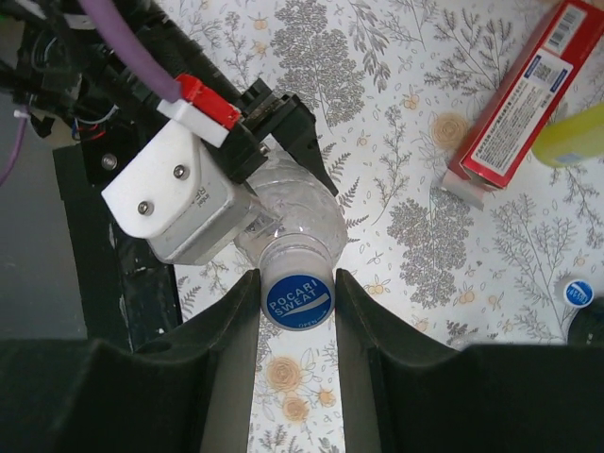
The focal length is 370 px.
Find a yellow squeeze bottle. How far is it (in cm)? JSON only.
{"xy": [573, 141], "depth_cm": 32.2}
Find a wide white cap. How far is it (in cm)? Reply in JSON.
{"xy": [296, 268], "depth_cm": 13.7}
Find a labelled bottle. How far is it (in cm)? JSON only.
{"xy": [296, 240], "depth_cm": 15.4}
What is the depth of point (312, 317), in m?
0.142
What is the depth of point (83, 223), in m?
0.452
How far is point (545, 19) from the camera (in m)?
0.370
